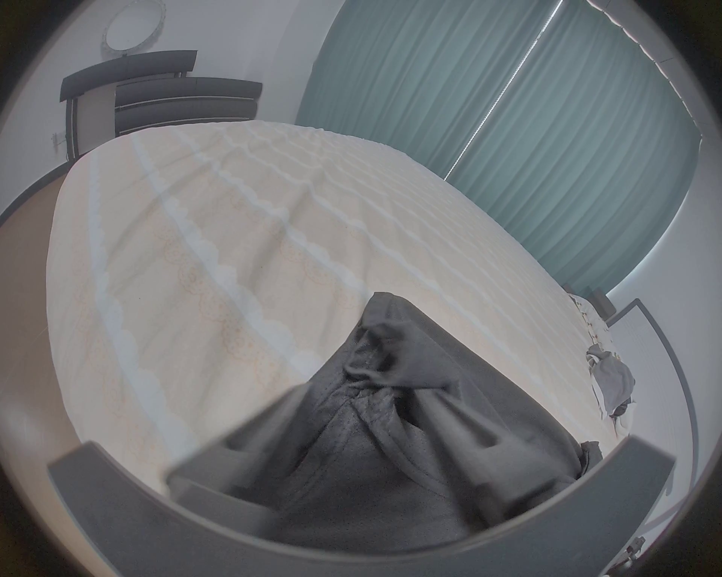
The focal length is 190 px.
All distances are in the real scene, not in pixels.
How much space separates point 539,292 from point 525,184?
3.737ft

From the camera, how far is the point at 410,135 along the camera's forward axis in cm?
126.0

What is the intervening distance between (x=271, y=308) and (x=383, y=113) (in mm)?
1847

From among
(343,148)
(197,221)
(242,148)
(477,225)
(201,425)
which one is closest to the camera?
(201,425)

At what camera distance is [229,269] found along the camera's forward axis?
0.119 meters

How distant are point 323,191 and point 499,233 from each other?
838mm

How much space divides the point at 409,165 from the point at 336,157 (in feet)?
1.764

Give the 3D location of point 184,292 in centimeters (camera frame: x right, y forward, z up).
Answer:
(-10.9, 9.5, -0.2)

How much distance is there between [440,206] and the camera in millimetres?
482

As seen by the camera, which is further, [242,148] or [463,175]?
[463,175]

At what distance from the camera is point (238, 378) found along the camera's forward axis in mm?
85

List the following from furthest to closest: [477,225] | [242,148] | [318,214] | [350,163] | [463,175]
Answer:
[463,175] → [477,225] → [350,163] → [242,148] → [318,214]

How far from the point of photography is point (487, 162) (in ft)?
3.593

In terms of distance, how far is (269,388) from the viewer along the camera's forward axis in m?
0.089

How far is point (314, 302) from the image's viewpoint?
137mm

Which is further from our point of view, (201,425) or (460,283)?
(460,283)

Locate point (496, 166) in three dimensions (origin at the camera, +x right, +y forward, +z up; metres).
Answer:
(0.978, 1.074, 0.877)

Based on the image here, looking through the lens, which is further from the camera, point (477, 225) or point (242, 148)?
point (477, 225)

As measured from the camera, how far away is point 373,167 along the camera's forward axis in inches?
17.87

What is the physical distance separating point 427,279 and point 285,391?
0.593ft

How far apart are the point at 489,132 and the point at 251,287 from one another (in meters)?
1.696

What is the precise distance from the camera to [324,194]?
0.796 feet

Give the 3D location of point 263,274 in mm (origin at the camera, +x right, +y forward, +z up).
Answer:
(-69, 131, 10)
